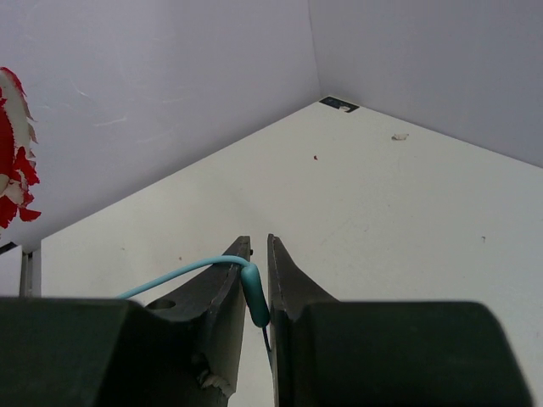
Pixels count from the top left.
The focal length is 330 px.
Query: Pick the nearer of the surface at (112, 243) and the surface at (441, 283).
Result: the surface at (441, 283)
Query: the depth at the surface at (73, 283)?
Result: around 0.512 m
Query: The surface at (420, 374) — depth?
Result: around 0.031 m
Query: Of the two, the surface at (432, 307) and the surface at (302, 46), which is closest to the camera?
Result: the surface at (432, 307)
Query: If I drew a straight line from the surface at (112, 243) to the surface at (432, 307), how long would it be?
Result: around 0.607 m
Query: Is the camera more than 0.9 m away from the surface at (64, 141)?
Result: no
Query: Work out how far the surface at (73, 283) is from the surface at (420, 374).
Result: around 0.588 m
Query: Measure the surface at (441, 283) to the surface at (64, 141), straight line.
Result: around 0.640 m
